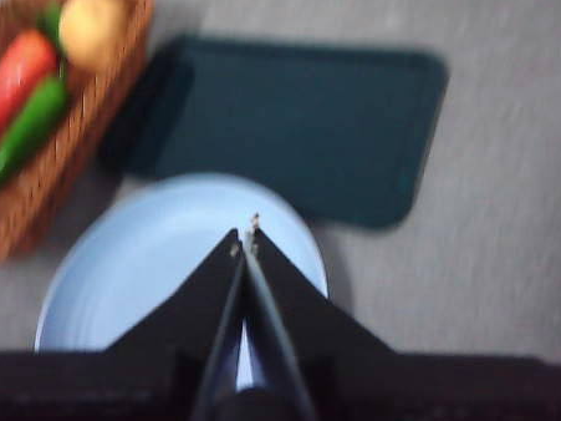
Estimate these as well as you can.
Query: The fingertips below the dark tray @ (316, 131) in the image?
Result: Yes.
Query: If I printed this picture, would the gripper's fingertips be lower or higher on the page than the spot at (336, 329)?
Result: The gripper's fingertips are higher in the picture.
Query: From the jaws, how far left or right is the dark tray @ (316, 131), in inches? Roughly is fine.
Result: Maybe 2 inches right.
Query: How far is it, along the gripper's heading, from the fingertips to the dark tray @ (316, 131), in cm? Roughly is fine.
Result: Roughly 30 centimeters ahead of the tips.
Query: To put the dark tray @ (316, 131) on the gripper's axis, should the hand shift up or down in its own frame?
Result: Go down.
